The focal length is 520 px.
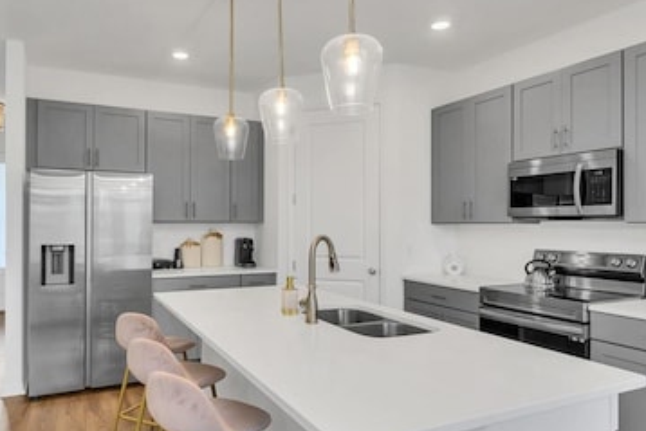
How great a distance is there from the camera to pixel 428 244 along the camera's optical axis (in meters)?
4.64

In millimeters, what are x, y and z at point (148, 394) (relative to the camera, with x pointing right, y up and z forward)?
(-586, -600, 1708)

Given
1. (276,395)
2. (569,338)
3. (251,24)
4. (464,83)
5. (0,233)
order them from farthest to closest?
(0,233) > (464,83) > (251,24) > (569,338) > (276,395)

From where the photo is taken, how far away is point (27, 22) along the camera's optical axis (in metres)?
3.52

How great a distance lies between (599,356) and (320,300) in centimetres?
153

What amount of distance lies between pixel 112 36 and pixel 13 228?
5.37ft

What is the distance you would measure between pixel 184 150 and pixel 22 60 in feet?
4.98

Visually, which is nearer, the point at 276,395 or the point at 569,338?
the point at 276,395

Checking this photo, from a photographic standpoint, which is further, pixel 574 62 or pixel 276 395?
pixel 574 62

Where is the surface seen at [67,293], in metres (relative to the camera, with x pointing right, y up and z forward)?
(-2.03, -0.62, 4.04)

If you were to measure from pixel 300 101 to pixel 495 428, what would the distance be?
5.76 ft

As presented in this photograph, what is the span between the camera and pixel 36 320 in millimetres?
3933

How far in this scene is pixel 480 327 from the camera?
3652 millimetres

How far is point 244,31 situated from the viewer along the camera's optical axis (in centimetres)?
372

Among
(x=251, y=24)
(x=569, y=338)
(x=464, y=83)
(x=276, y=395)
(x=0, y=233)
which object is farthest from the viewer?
(x=0, y=233)

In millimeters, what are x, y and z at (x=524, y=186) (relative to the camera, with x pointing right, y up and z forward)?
(1418, 200, 3767)

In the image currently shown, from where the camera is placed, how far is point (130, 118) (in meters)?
4.70

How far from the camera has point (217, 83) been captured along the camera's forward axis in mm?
5070

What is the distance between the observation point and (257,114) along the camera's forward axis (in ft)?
17.8

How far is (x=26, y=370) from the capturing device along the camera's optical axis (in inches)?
158

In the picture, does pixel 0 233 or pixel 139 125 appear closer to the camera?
pixel 139 125

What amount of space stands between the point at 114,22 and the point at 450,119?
2.70 m

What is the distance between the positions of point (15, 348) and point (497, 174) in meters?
3.95
